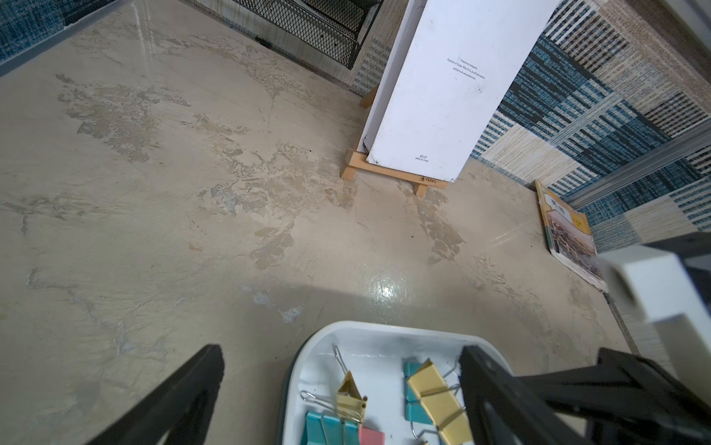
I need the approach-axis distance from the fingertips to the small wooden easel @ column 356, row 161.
29.2 cm.

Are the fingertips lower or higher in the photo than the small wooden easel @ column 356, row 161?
Lower.

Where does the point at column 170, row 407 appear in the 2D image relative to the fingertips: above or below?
Below.

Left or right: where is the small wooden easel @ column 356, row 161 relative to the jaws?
Right.

